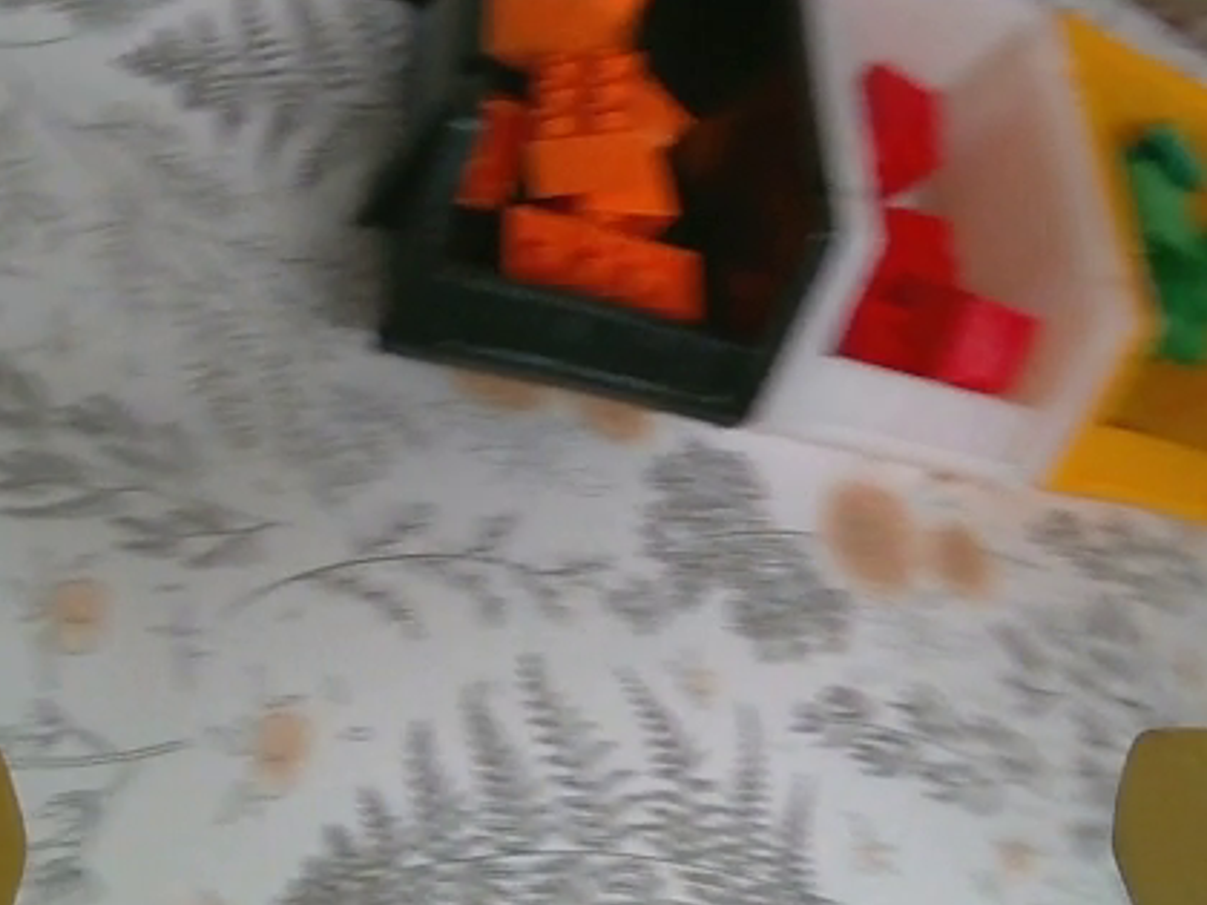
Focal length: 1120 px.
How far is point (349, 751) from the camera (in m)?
0.28
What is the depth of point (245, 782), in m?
0.26
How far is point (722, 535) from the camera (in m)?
0.36
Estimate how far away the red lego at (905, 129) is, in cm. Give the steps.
True span ~ 4.7 cm
Endpoints: (896, 70), (914, 186)
Span in the image = sqrt((914 - 896)**2 + (186 - 70)**2) = 117 px
Distance from the camera = focal length * true span / span in the image = 1120 * 4.7 / 117 = 45.0 cm
